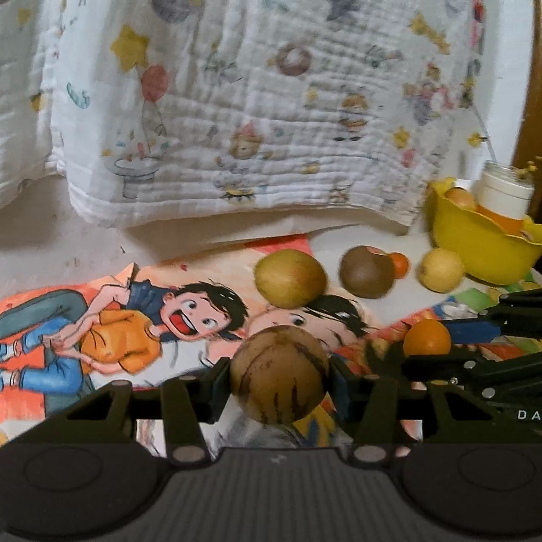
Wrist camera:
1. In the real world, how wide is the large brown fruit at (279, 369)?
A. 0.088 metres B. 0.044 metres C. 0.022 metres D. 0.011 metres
B
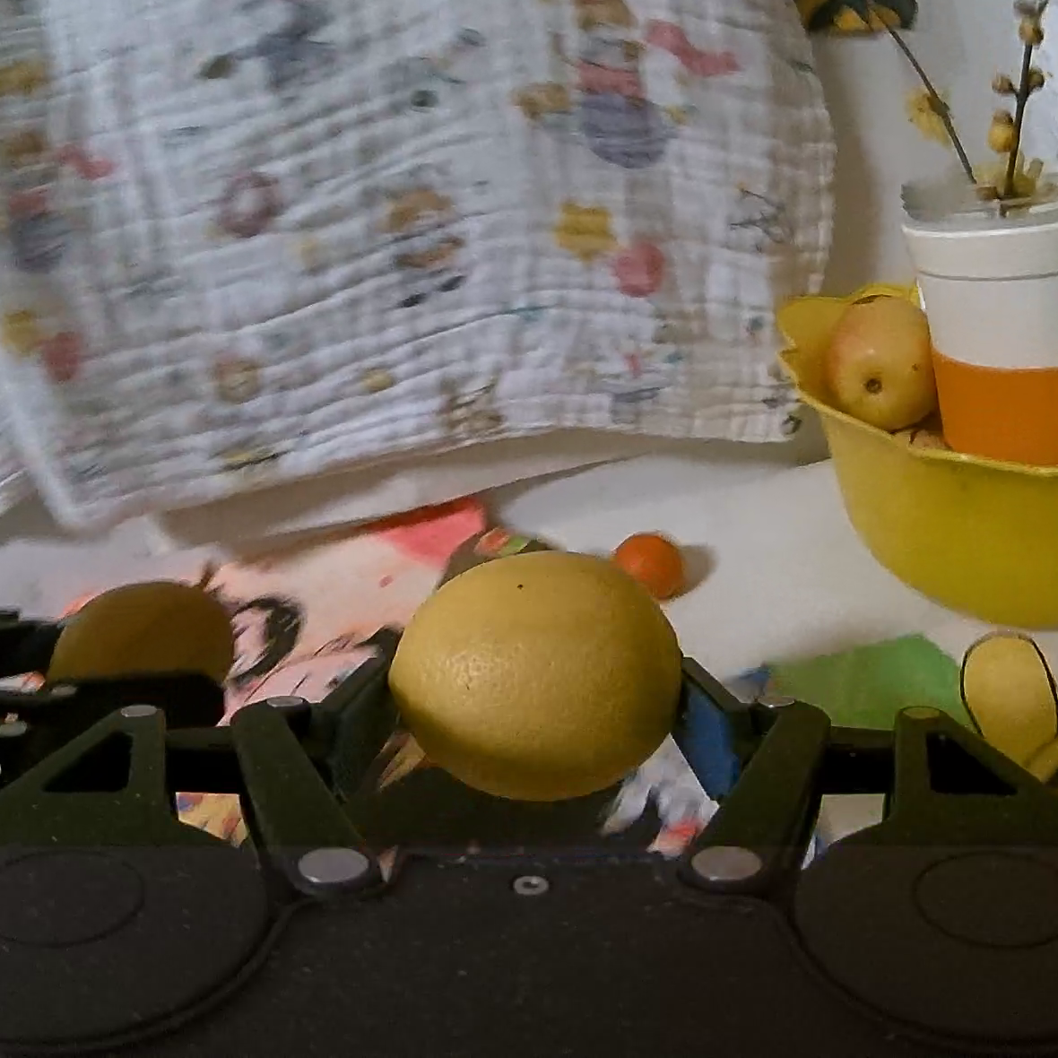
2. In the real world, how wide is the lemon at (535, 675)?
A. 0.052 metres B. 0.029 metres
A
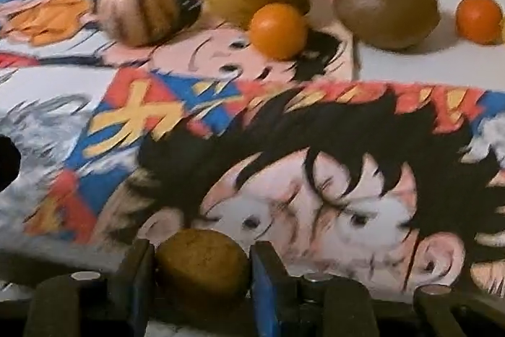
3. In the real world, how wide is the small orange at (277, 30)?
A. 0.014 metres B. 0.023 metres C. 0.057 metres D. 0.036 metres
D
